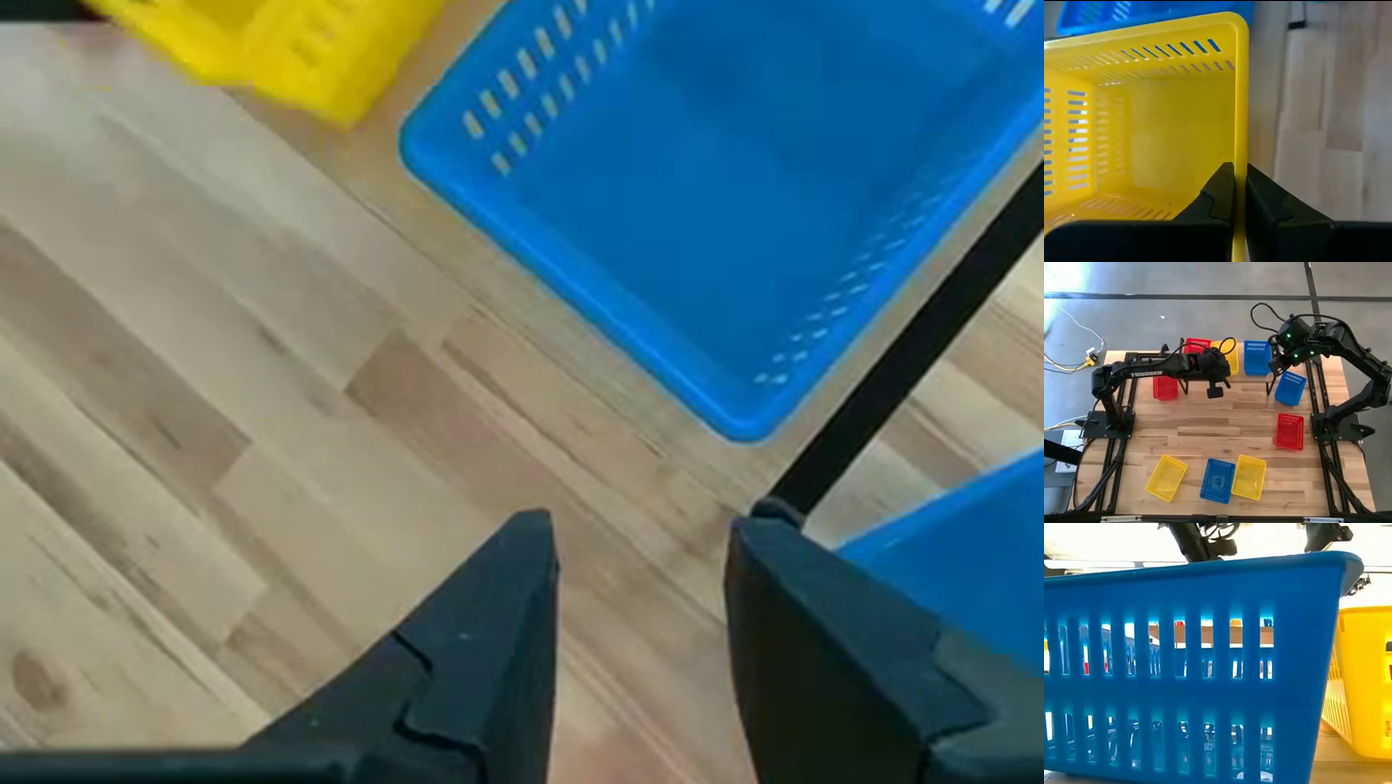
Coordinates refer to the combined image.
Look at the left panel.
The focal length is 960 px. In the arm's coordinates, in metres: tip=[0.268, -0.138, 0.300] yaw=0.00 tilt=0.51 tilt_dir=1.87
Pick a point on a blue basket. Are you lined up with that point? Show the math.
Blue basket: at (805, 91)
Where the gripper would land: (692, 519)
Gap right in the image ≈ 0.036 m
Gap up in the image ≈ 0.125 m
Image right, in the arm's axes = (cos(yaw), sin(yaw)) = (cos(0.00), sin(0.00)) = (1.000, 0.000)
Image up, in the arm's axes = (-sin(yaw), cos(yaw)) = (0.000, 1.000)
Move = gap right × image right + gap up × image up = 0.036 × (1.000, 0.000) + 0.125 × (0.000, 1.000) = (0.036, 0.125) m
New position = tip + move = (0.268, -0.138) + (0.036, 0.125) = (0.304, -0.013) m
Length of the move = √(0.036² + 0.125²) = 0.130 m
Lined up (within 0.02 m)? 0.130 ≥ 0.02, so no
